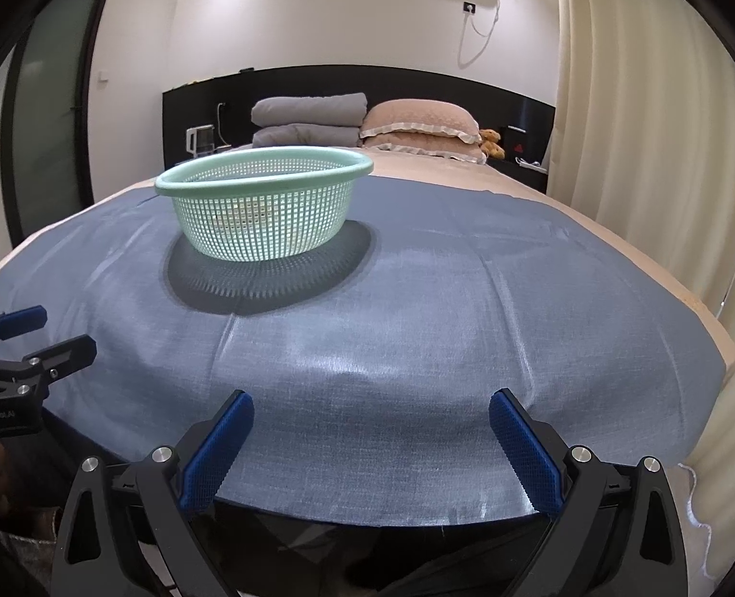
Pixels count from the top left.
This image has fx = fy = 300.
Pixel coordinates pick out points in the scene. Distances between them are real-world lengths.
**Question:** What's the length of the vector from the spot at (427, 224) to the spot at (338, 377)?
**Answer:** 221 millimeters

**Question:** What's the camera depth reading for the spot at (218, 152)?
**Answer:** 1520 millimeters

**Question:** Depth reading at the spot at (427, 224)?
**Answer:** 322 millimeters

**Question:** is the spot at (616, 286) further away than 100 millimeters from cam
Write 1 for yes and 0 for no.
**Answer:** 1

**Question:** Which sits closer to the camera, the spot at (338, 377) or the spot at (273, 241), in this frame?
**Answer:** the spot at (338, 377)

**Question:** Could you estimate how far the spot at (262, 120) is from the camera?
**Answer:** 1311 millimeters

